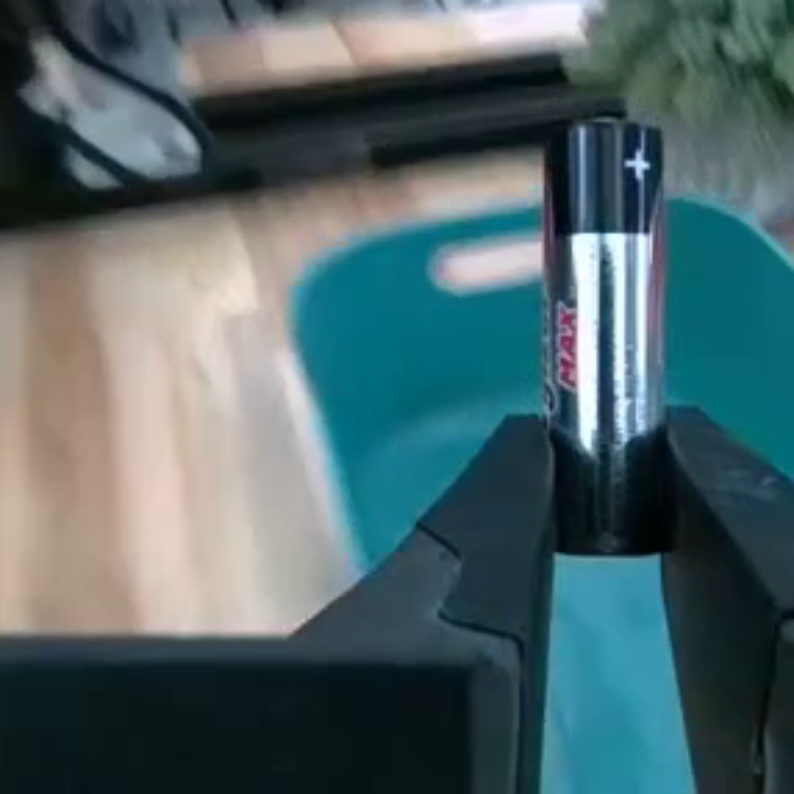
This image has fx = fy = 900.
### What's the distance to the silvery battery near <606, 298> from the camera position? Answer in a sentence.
The camera is 10.4 cm from the silvery battery near <606, 298>.

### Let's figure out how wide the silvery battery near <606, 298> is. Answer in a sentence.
I'd say 1.4 cm.

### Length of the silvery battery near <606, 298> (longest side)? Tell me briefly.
Best guess, 5.1 cm.

